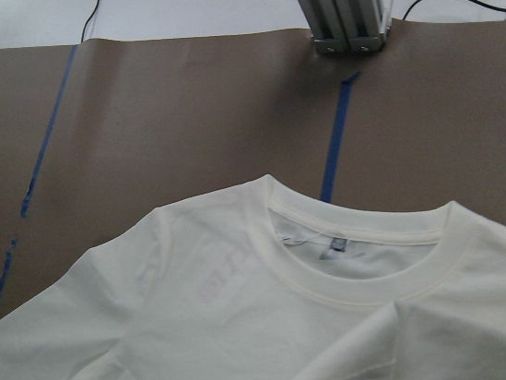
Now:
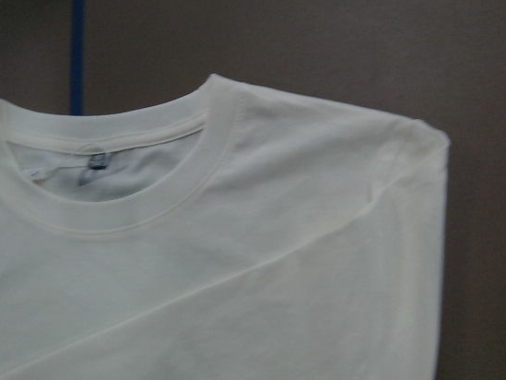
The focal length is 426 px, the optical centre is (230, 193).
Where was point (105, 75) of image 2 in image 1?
[358, 176]
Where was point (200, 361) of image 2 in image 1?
out of view
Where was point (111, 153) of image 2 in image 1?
[351, 241]
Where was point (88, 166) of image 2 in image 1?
[330, 246]
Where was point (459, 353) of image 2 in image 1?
out of view
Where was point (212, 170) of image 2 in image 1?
[437, 280]
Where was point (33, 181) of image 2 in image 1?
[284, 244]
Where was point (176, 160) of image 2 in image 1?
[406, 262]
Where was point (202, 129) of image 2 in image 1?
[434, 244]
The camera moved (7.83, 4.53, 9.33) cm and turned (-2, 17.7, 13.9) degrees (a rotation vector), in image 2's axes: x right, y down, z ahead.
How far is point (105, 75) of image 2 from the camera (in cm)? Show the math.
In image 1: (358, 176)
Lens distortion: small
With the camera's turn undone = (358, 176) rotated by (2, -17.7, -13.9) degrees = (215, 149)
Disparity in x = 215 − 105 = 110 px
Pixels from centre = 215 − 230 = -15 px
Depth = (focal length × move right − pixels from centre × move ahead) ÷ disparity = (426 × 7.83 − (-15) × 9.33) ÷ 110 = (3335.58 − (-139.95)) ÷ 110 = 3475.53 ÷ 110 = 31.6 cm
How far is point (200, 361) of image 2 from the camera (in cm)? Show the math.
In image 1: out of view, so can't triangulate
Estimated depth ≈ 26.8 cm
